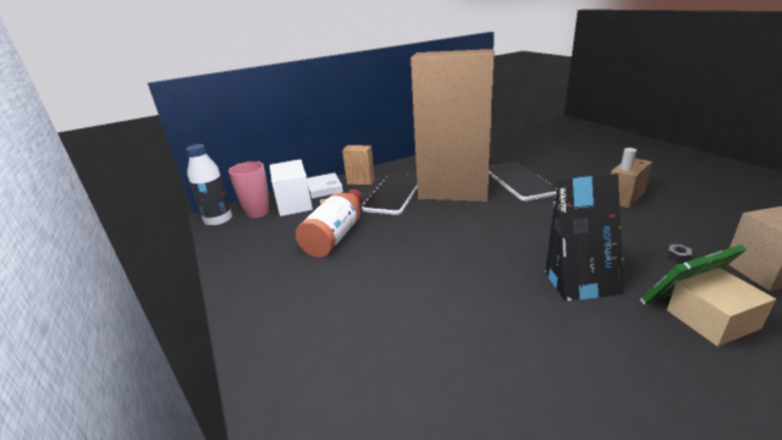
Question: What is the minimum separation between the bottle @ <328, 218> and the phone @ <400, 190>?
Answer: 1.1 cm

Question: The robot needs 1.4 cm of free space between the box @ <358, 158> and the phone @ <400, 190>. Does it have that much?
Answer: Yep

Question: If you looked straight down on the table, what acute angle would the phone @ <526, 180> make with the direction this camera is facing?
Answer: 13 degrees

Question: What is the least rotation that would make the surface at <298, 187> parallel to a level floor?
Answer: 90 degrees

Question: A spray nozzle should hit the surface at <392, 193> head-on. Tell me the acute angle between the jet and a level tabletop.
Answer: 90 degrees

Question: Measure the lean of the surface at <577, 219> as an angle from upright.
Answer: 24 degrees

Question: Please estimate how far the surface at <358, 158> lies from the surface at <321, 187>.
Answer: 9.4 cm

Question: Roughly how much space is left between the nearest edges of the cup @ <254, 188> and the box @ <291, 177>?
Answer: 1.0 cm

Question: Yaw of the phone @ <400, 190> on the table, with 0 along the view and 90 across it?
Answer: 22 degrees

